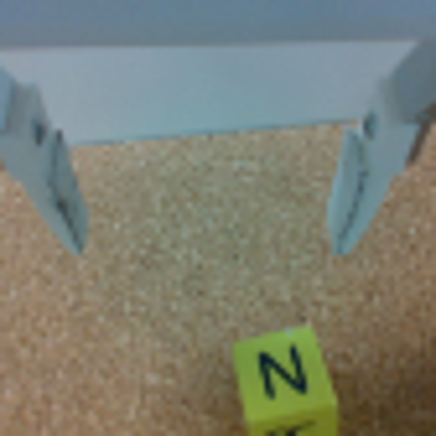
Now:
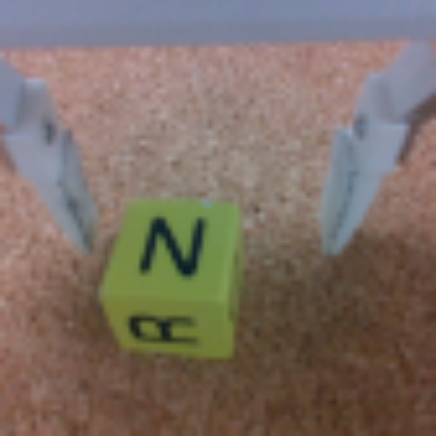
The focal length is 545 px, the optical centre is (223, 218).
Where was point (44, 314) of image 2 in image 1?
out of view
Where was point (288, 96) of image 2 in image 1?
[285, 219]
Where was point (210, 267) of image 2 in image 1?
[315, 380]
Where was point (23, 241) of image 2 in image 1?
[135, 395]
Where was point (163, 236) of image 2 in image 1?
[270, 365]
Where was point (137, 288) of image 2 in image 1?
[272, 411]
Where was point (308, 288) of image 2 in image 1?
[366, 370]
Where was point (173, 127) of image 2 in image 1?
[209, 266]
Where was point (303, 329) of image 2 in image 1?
[377, 403]
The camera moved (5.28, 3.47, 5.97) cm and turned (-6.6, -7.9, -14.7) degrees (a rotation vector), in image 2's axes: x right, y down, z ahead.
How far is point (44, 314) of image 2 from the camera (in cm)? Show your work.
Same point in image 1: out of view, so can't triangulate
Depth by eye ≈ 18.0 cm
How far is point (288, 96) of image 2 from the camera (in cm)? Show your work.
Same point in image 1: (285, 219)
Lens distortion: small
With the camera's turn undone = (285, 219) rotated by (6.6, 7.9, 14.7) degrees = (368, 182)
Disparity in y = 182 - 96 = 86 px
Pixels from centre = 182 - 218 = -36 px
Depth = (focal length × move down - pixels from centre × move ahead) / disparity = (545 × 3.47 - (-36) × 5.97) / 86 = (1891.15 - (-214.92)) / 86 = 2106.07 / 86 = 24.5 cm
